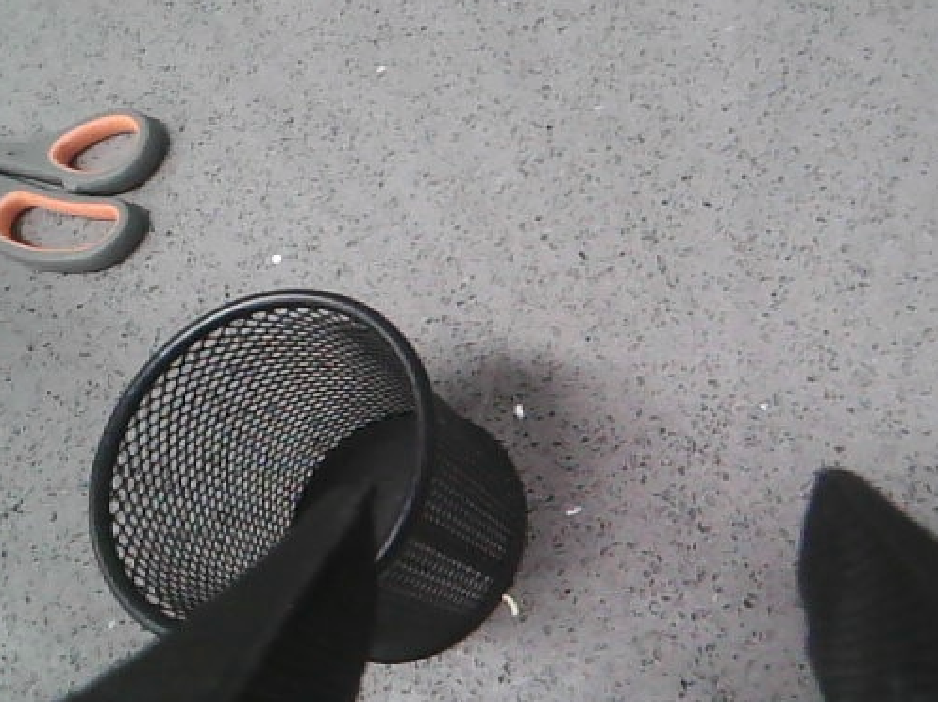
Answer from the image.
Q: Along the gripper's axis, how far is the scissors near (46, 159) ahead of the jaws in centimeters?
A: 31.7 centimetres
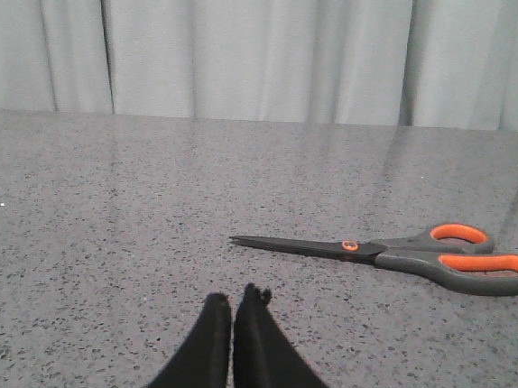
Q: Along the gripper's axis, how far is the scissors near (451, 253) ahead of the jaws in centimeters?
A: 18.3 centimetres
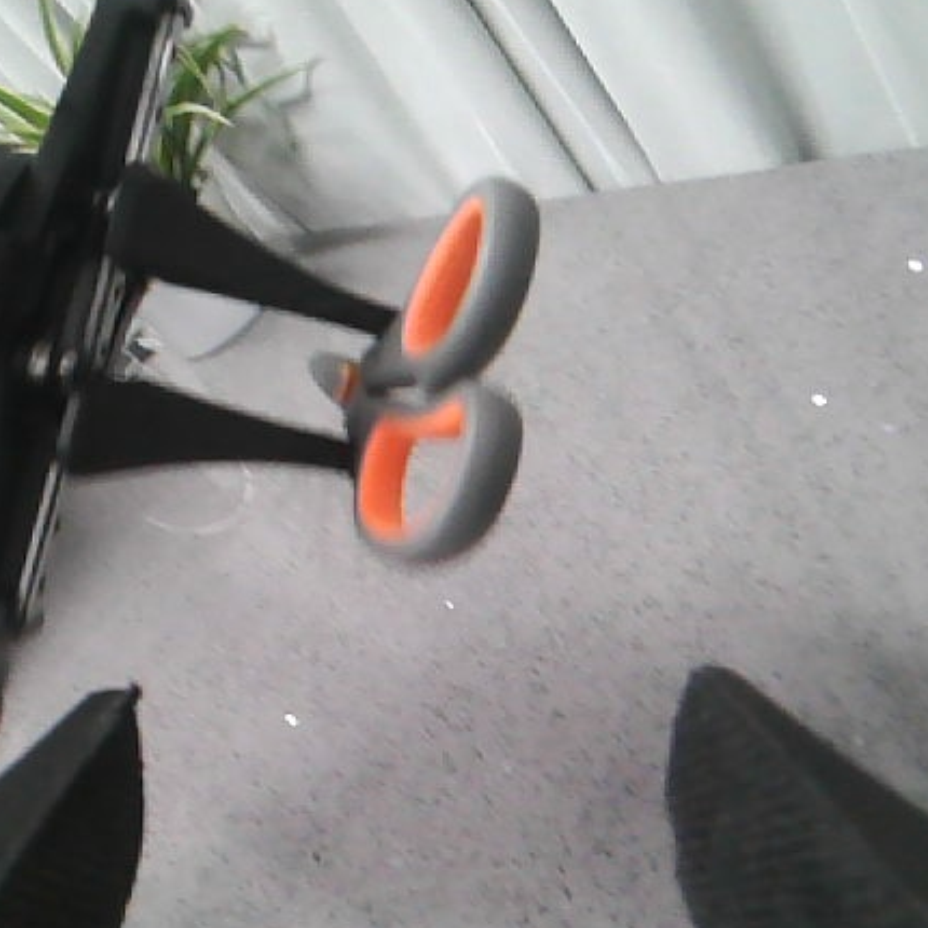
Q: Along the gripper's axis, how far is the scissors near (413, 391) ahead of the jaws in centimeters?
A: 13.9 centimetres
